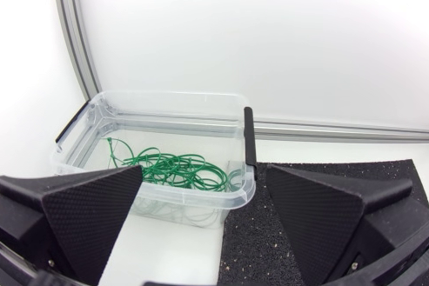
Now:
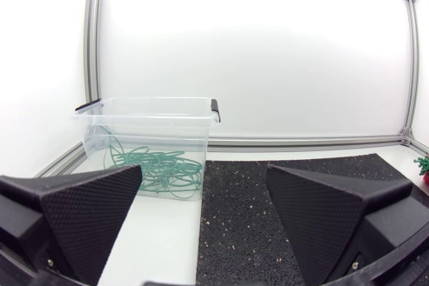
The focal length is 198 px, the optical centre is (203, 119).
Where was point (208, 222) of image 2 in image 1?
[228, 266]
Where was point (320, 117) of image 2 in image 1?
[368, 104]
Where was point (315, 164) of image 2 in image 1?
[353, 173]
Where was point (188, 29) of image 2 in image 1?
out of view
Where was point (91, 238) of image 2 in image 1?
on the gripper
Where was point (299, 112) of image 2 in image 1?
[347, 96]
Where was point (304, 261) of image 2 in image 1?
on the gripper
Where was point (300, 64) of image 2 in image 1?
[361, 40]
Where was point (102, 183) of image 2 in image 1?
on the gripper
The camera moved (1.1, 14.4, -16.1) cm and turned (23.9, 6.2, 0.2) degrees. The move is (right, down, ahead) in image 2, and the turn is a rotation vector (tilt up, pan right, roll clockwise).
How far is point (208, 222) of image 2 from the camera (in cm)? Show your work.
Match in image 1: (228, 266)
Lens distortion: too large to triangulate
Depth by eye ≈ 29.5 cm
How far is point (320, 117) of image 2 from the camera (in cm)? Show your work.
Match in image 1: (368, 104)
Lens distortion: too large to triangulate
Depth by eye ≈ 60.3 cm
